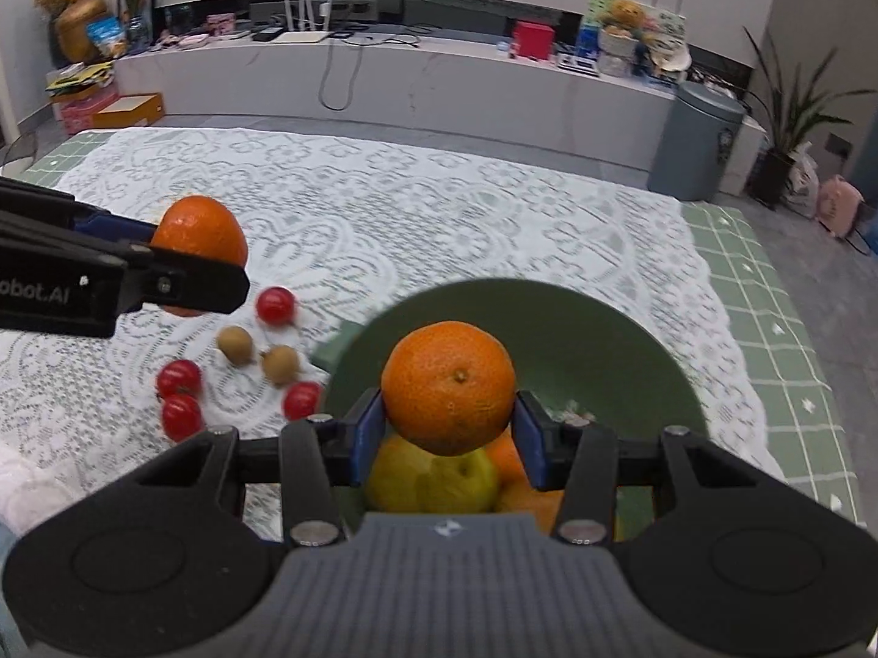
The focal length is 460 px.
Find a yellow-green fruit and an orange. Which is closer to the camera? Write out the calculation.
Yellow-green fruit: at (407, 478), depth: about 20.1 cm
Orange: at (448, 376), depth: about 13.7 cm
Depths: 13.7 < 20.1
Closer to the camera: orange
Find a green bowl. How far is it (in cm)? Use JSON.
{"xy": [577, 351], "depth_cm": 28.3}
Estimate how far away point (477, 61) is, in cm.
141.5
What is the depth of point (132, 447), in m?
0.244
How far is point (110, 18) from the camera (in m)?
1.488
